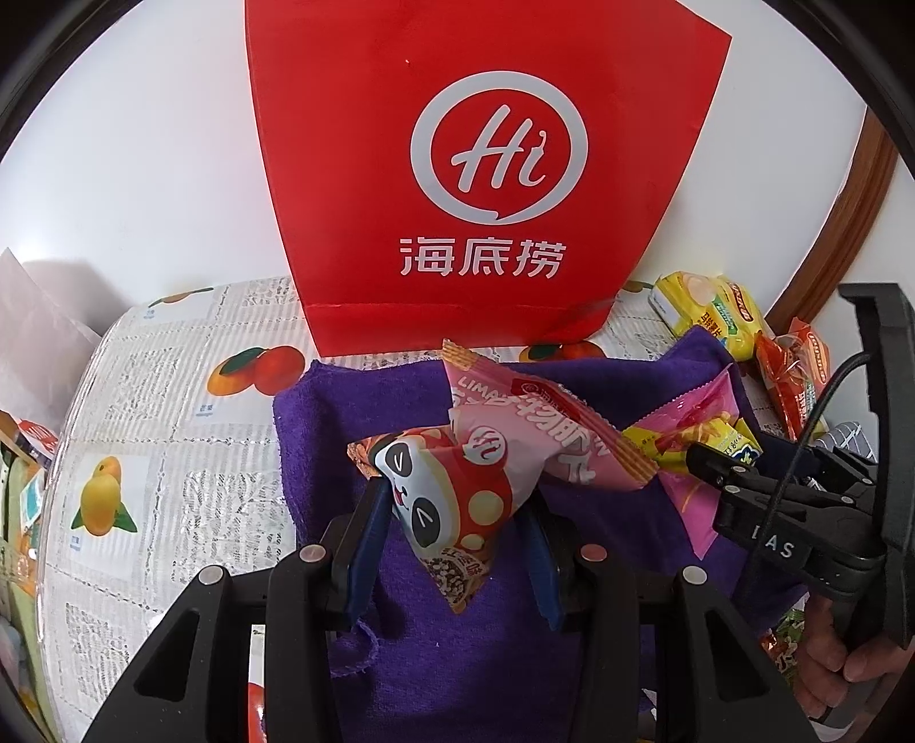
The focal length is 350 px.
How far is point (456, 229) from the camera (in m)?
0.17
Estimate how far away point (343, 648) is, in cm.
12.1
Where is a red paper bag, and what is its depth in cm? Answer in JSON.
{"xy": [474, 168], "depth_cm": 13.8}
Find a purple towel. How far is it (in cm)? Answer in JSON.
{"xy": [487, 674], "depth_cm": 13.4}
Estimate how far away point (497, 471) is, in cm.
8.9
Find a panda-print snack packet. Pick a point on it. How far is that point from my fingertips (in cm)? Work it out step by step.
Where the fingertips would meet: at (449, 489), depth ≈ 13.1 cm
Panda-print snack packet: at (458, 478), depth ≈ 8.9 cm
Forward = object depth − fingertip depth = 8.9 − 13.1 = -4.2 cm
Right of the fingertips ≈ 0.3 cm
Down from the fingertips ≈ -1.4 cm
Total distance = √(forward² + right² + down²) = √((-4.2)² + 0.3² + (-1.4)²) = 4.4 cm
